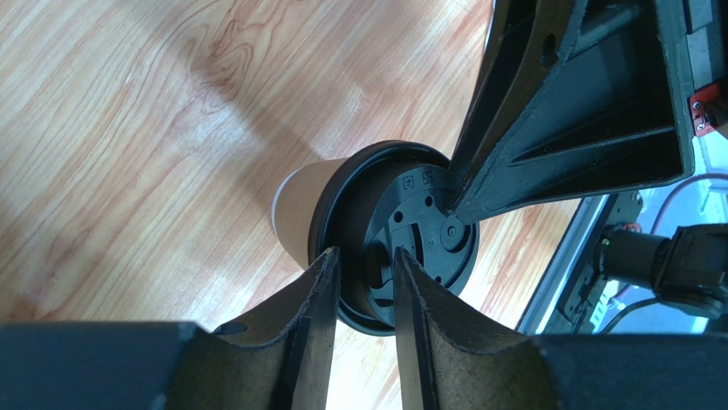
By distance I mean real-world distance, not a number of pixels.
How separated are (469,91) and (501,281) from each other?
0.186 metres

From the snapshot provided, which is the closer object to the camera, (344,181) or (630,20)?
(630,20)

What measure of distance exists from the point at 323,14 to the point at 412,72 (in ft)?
0.252

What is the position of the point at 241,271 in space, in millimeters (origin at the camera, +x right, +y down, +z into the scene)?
(-73, 40, 226)

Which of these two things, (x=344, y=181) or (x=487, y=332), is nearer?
(x=487, y=332)

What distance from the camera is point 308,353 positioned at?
7.7cm

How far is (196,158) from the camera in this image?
20.4cm

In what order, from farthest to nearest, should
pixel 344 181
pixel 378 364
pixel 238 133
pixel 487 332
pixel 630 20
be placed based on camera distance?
pixel 378 364 > pixel 238 133 > pixel 344 181 > pixel 630 20 > pixel 487 332

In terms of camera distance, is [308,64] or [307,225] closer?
[307,225]

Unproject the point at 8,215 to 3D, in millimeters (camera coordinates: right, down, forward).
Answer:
(-156, 5, 165)

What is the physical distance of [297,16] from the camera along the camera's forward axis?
0.732 ft

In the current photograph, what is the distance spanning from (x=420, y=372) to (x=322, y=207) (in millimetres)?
86

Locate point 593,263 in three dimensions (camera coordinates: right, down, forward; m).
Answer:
(0.276, 0.071, 0.448)

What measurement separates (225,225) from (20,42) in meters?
0.119

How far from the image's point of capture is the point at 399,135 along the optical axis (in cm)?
27.6

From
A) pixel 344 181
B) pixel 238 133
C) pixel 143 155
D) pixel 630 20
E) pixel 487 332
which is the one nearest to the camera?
pixel 487 332

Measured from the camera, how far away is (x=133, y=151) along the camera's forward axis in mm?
188

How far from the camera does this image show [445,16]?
11.19 inches

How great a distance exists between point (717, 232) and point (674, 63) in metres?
0.370

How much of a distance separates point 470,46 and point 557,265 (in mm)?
265

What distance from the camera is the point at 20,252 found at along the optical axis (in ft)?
0.555

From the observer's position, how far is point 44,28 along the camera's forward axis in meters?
0.164

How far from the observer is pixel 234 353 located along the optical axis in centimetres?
4.2
